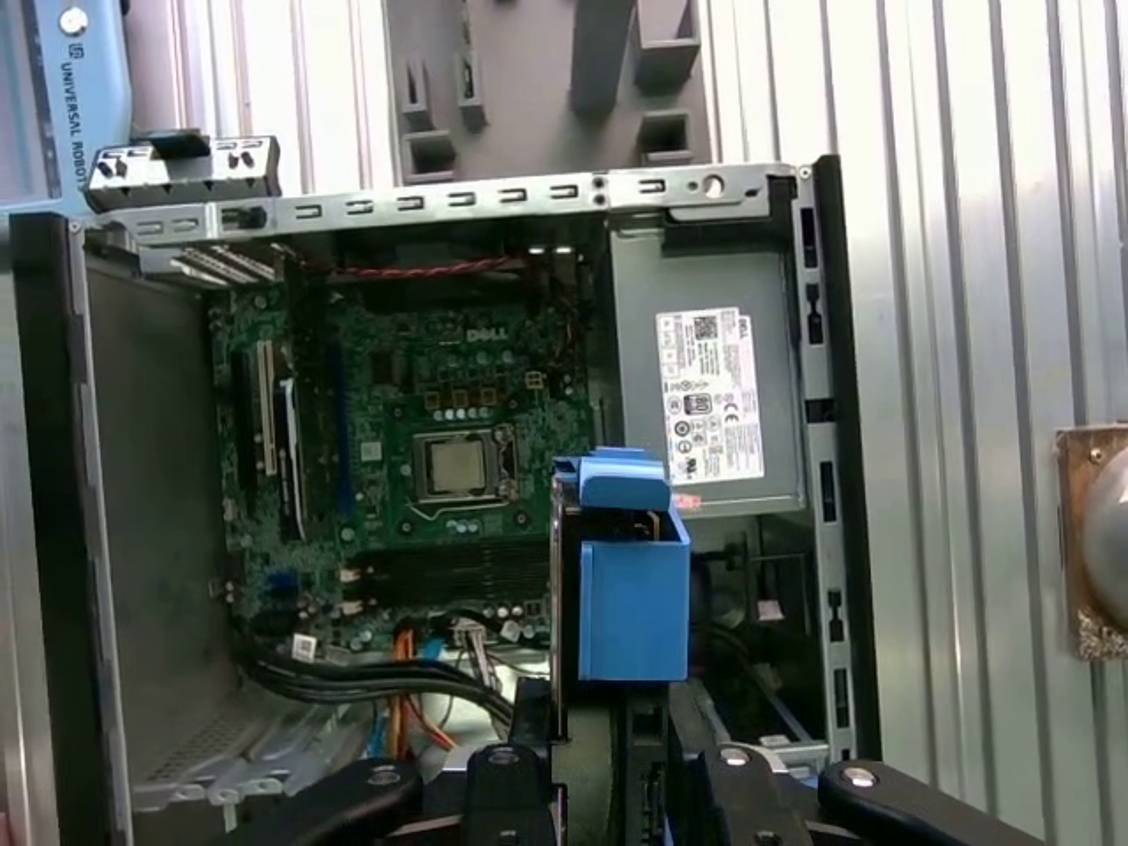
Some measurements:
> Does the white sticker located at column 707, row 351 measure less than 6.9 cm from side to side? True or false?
True.
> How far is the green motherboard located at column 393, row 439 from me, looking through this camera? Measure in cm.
45.3 cm.
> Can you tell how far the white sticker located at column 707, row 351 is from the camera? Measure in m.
0.314 m.
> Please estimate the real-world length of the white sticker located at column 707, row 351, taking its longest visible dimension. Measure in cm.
7.6 cm.
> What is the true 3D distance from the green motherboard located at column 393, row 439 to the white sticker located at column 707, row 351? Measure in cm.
22.8 cm.
